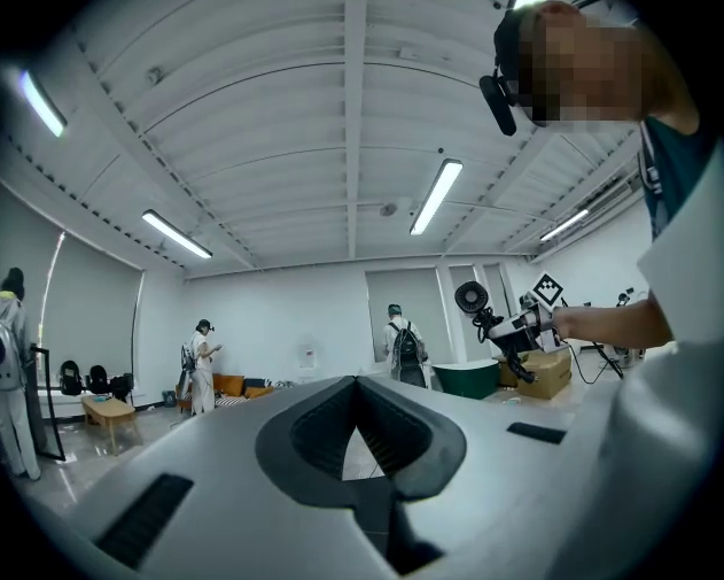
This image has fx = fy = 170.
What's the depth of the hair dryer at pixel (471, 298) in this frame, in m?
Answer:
about 0.343m
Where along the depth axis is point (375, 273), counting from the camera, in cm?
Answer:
about 334.6cm
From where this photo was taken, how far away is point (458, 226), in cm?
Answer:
about 272.9cm
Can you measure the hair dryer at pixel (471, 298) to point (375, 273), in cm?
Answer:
about 302.2cm
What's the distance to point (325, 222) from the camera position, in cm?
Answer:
about 235.1cm
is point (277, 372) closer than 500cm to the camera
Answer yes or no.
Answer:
yes
